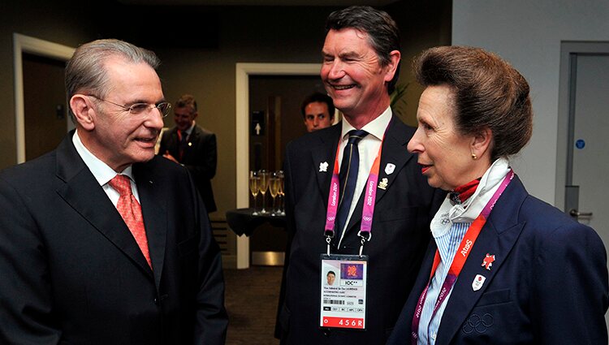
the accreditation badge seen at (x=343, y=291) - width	0.1 metres
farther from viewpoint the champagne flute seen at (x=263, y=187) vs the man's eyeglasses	The champagne flute
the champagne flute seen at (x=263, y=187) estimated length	0.2 metres
